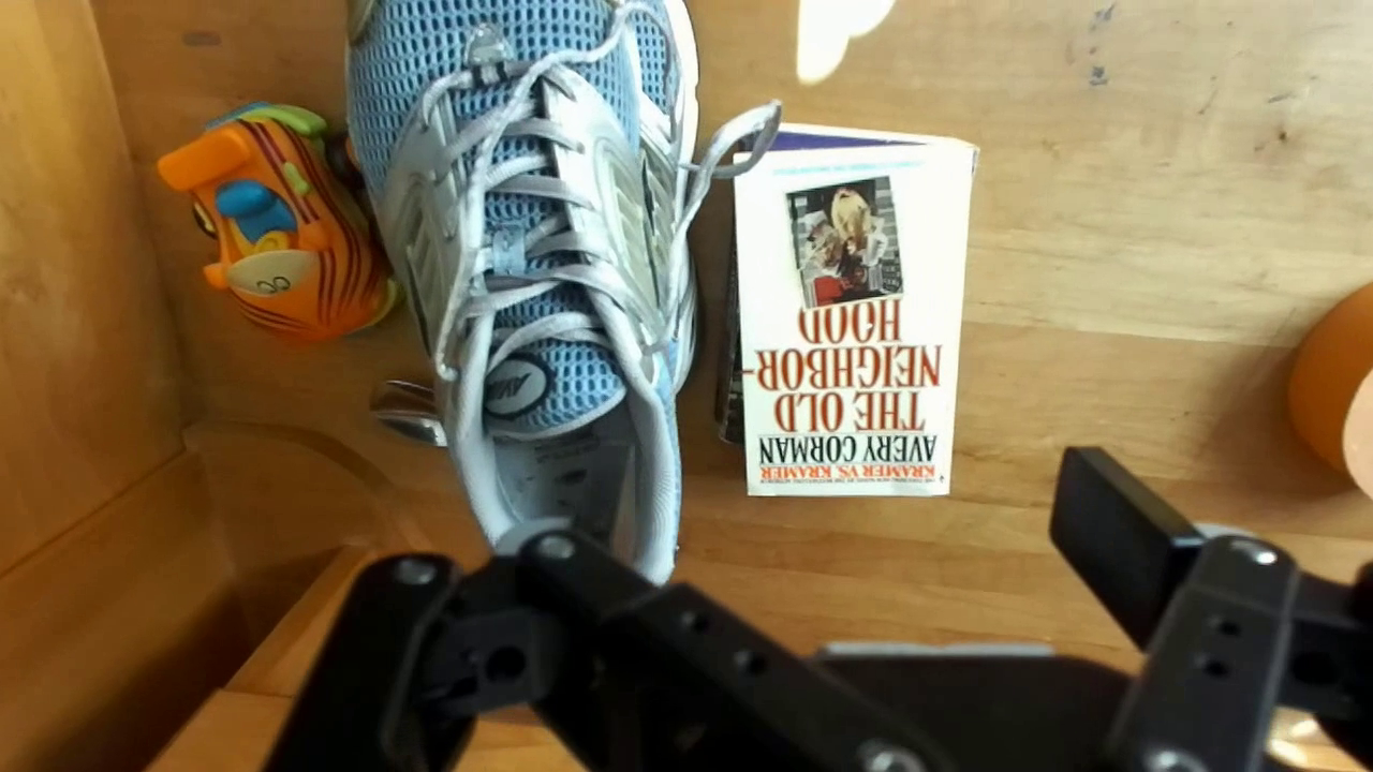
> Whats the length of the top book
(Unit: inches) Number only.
7
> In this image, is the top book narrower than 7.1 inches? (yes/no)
yes
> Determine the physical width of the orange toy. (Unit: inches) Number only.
3
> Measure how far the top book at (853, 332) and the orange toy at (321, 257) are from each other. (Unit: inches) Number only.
10
